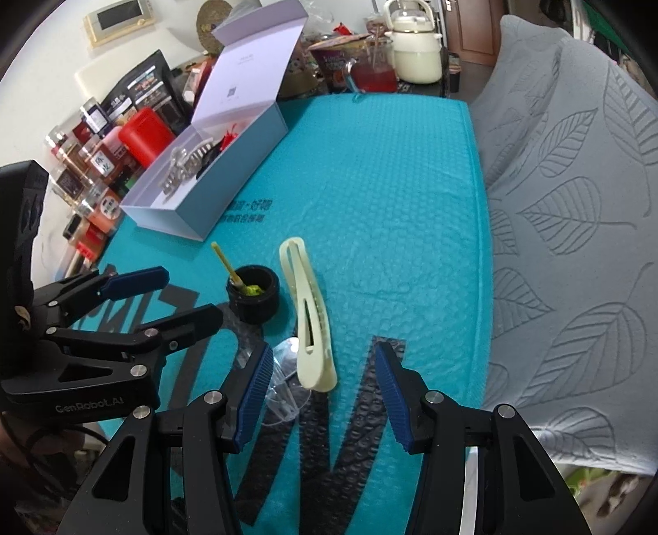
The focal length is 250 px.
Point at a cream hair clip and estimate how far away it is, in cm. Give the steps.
Position in the image: (308, 321)
Edges: (295, 237), (320, 392)
Span in pixels = sqrt((320 - 295)**2 + (392 - 237)**2) = 157 px
Physical span ~ 11.2 cm
Distance from the camera = focal length * physical span / span in pixels = 250 * 11.2 / 157 = 17.8 cm
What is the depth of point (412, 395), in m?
0.080
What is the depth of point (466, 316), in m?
0.157
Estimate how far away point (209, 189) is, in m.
0.260
